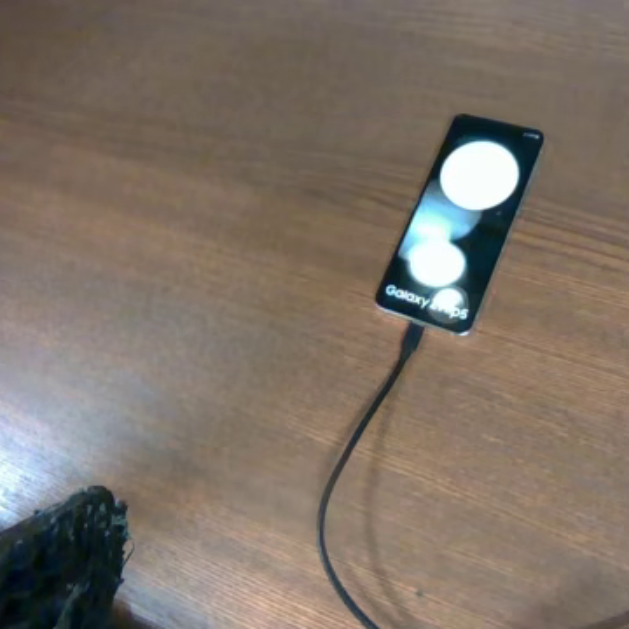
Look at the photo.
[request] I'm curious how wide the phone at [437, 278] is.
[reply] 7.1 centimetres.
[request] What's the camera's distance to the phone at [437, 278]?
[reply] 39.7 centimetres.
